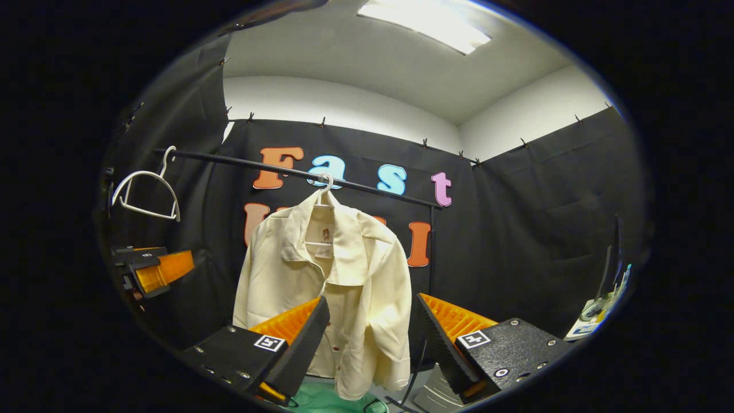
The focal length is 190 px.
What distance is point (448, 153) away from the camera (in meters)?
1.444

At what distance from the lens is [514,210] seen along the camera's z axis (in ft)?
3.635

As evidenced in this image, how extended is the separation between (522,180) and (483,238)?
64.9 centimetres

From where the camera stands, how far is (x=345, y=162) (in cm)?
112.9

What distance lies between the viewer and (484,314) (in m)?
1.027

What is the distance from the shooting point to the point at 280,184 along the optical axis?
96.8 centimetres

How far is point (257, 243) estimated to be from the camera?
0.404m

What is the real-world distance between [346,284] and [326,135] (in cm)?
113.9

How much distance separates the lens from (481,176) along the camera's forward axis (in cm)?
145.6

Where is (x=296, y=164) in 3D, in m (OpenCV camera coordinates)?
(-0.436, -0.321, 1.024)

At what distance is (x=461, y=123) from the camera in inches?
96.59

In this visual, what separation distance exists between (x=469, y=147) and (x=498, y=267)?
199.7cm

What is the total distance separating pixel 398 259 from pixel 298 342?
0.301 meters

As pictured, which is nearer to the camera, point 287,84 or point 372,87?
point 287,84

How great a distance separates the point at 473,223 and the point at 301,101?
7.297ft

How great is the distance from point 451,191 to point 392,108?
159.9 cm

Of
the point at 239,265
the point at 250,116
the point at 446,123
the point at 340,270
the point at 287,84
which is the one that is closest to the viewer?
the point at 340,270

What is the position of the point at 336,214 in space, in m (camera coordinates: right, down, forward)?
(-0.070, 0.008, 0.401)

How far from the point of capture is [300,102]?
1607 mm

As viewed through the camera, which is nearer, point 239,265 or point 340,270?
point 340,270

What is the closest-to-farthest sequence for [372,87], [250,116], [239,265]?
1. [239,265]
2. [250,116]
3. [372,87]

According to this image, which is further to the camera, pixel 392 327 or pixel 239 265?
pixel 239 265

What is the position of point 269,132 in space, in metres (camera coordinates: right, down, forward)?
(-0.681, -0.619, 1.033)
